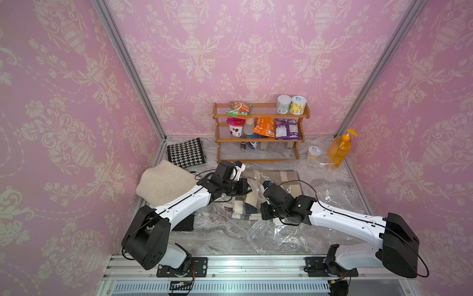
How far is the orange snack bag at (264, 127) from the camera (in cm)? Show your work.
Real size ~ 12.3 cm
Endpoints: (253, 127), (274, 127)
Apparent size = 274 - 253 = 21 px
Focal length ~ 180 px
Distance from the camera = focal length * real size / apparent size = 180 * 12.3 / 21 = 105.4 cm
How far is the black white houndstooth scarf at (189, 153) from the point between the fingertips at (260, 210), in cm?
54.1
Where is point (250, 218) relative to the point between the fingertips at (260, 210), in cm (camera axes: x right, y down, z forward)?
-4.1, 6.0, 5.9
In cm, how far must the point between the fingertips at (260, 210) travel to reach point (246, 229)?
12.2
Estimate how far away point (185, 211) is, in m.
0.514
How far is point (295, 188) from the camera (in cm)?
91.2
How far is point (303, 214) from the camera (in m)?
0.550
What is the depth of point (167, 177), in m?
0.961
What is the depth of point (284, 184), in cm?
91.7
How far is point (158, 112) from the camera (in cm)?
111.9
